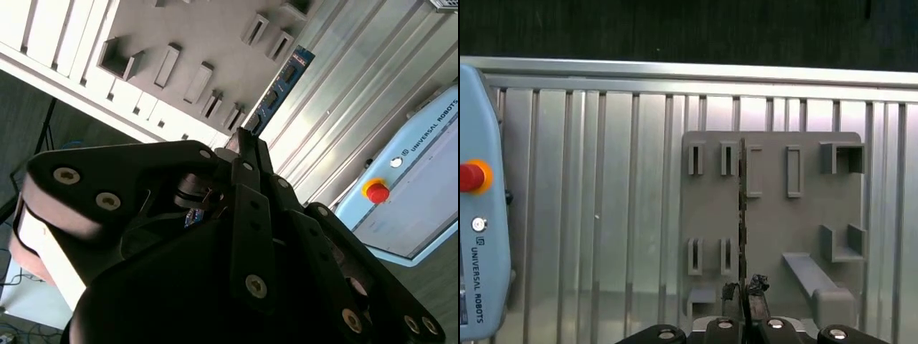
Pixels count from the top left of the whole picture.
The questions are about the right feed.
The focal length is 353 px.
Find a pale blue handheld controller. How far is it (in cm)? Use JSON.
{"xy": [468, 244], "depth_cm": 36.6}
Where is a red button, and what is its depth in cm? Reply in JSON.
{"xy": [465, 176], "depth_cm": 34.7}
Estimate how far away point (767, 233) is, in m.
0.41
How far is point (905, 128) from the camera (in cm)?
41.9
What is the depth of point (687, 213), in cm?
40.9
